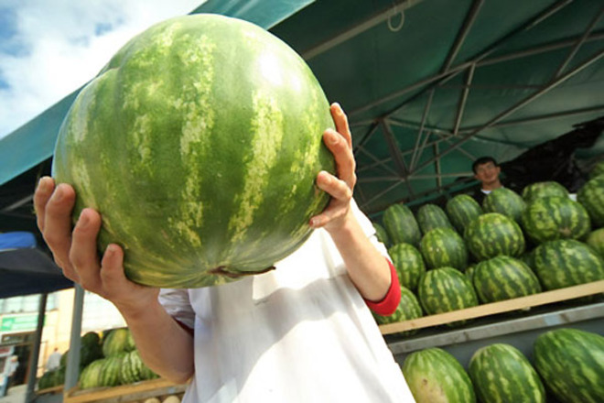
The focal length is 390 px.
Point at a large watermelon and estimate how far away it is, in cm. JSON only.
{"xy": [199, 152], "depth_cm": 46.5}
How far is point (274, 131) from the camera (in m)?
0.493
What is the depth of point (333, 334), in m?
0.677
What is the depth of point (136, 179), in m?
0.461
